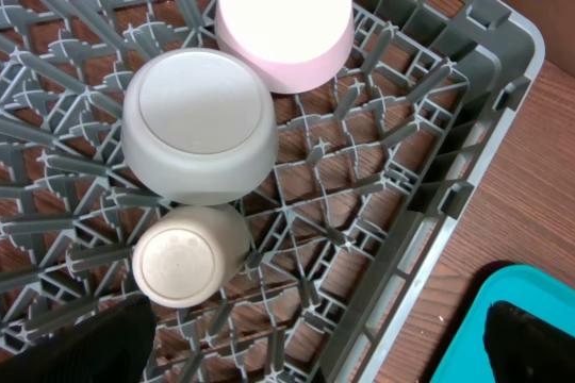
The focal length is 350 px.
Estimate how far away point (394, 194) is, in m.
0.341
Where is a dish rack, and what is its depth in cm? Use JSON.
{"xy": [427, 181], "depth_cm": 32.9}
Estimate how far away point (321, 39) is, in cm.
25.8
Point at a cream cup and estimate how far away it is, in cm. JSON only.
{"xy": [183, 261], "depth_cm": 21.8}
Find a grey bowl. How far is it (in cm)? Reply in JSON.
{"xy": [198, 122], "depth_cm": 22.8}
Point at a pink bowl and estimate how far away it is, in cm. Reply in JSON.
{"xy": [285, 37], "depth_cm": 25.5}
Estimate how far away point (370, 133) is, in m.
0.344
